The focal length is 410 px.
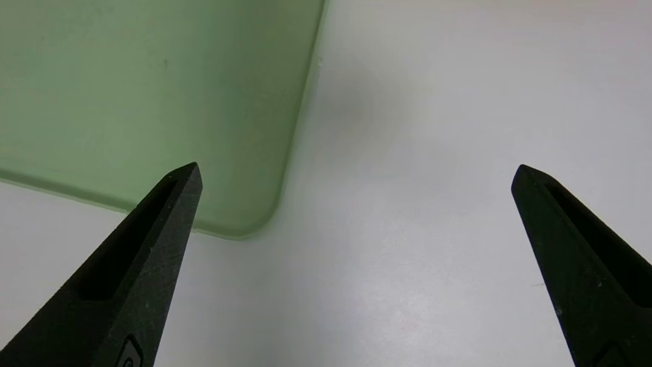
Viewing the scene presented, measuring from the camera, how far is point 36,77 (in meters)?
0.303

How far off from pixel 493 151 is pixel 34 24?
0.351m

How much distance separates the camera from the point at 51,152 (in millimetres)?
303

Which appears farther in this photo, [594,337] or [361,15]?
[361,15]

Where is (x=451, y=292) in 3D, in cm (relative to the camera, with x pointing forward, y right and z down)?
(29.2, 9.1, 7.9)

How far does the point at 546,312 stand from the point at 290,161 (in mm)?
214

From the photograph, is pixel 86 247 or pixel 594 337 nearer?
pixel 594 337

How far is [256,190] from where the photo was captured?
297 millimetres

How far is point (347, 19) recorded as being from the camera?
295 mm

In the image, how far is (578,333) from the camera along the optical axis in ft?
0.280

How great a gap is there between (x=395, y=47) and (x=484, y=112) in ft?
0.258

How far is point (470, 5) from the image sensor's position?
0.292 metres

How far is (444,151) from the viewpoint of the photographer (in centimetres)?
29.3

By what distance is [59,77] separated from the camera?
302 millimetres

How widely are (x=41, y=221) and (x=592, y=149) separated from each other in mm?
412

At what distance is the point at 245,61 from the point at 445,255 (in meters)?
0.201

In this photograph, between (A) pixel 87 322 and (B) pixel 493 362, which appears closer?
(A) pixel 87 322

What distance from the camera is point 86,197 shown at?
0.303 m

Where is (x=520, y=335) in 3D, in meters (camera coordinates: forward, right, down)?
(0.290, 0.140, 0.110)

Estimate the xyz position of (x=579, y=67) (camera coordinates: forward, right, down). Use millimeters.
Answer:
(289, 178, -81)

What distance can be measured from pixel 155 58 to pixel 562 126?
0.976 feet
